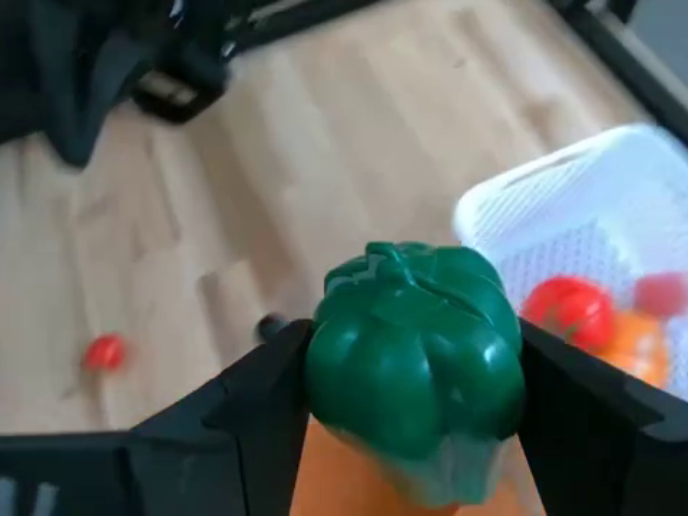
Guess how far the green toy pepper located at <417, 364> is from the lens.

7.9 centimetres

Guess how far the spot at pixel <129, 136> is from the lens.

44.7 centimetres

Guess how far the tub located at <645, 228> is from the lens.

31.4 centimetres

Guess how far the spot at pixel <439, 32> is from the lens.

45.2 centimetres

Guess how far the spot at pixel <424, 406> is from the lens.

7.9 centimetres

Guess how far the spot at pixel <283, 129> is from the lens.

42.8 centimetres

